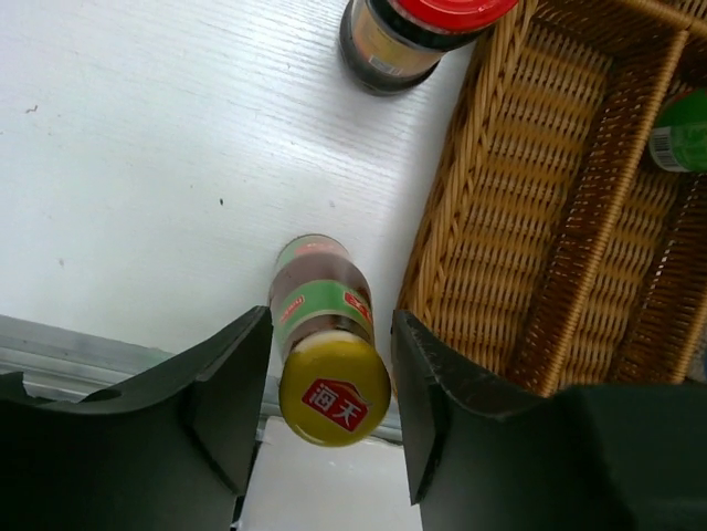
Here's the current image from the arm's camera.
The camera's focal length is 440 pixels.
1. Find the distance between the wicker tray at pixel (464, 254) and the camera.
12.2 inches
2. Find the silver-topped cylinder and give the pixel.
I don't see a silver-topped cylinder.
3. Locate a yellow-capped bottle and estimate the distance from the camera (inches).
(331, 365), 4.8 inches
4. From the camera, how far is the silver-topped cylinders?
I don't see the silver-topped cylinders anywhere in the frame.
